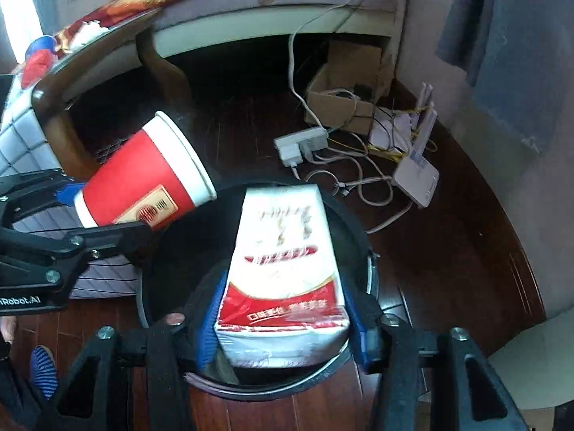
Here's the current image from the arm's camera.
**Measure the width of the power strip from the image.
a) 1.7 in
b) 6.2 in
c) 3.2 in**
c

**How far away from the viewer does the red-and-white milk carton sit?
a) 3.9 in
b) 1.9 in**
a

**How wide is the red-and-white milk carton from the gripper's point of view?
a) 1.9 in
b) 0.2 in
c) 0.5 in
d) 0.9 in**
a

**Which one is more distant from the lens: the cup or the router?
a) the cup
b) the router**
b

